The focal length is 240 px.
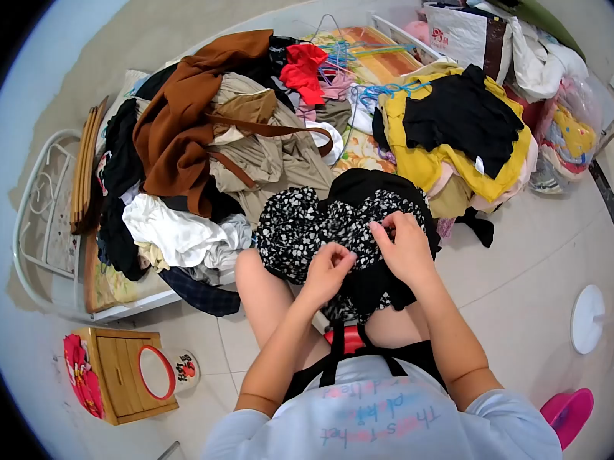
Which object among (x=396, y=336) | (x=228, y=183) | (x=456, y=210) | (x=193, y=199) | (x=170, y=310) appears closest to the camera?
(x=396, y=336)

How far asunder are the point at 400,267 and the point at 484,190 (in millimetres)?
372

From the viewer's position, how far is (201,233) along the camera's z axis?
0.543 metres

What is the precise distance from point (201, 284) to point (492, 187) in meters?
0.858

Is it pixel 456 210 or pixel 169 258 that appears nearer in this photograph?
pixel 169 258

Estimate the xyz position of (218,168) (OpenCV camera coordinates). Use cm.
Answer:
(-21.1, -14.2, 51.4)

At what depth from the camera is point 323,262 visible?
1.277ft

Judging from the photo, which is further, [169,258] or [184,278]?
[184,278]

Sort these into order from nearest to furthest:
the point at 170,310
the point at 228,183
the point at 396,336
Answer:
1. the point at 396,336
2. the point at 228,183
3. the point at 170,310

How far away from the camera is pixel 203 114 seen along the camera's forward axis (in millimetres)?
470

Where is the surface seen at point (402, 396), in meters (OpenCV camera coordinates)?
(0.112, 0.207, 0.220)

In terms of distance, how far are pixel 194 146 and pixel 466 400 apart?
70.7 cm

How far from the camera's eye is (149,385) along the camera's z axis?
26.57 inches

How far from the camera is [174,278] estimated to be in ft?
1.977

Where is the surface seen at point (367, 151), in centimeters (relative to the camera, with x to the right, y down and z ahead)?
(17.0, -22.7, 63.8)

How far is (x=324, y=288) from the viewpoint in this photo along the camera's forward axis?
365 mm

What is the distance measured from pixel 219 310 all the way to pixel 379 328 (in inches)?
22.52

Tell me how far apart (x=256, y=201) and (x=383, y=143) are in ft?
1.247

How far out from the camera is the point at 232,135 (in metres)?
0.508

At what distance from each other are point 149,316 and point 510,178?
1719mm

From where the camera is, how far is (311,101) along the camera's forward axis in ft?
2.013

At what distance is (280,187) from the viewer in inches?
24.22

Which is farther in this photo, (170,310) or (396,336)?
(170,310)
